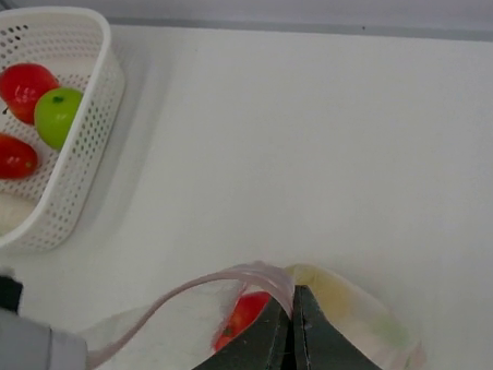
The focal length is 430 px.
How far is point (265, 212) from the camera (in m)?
0.511
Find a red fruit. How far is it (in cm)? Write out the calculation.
Pixel: (23, 82)
Edge pixels: (10, 109), (39, 65)
Size in pixels = sqrt((39 - 10)^2 + (109 - 65)^2) = 53 px
True size: about 6.9 cm
Depth = focal length * true size / size in pixels = 430 * 6.9 / 53 = 56.0 cm
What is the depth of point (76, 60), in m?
0.645
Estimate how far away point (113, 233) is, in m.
0.534
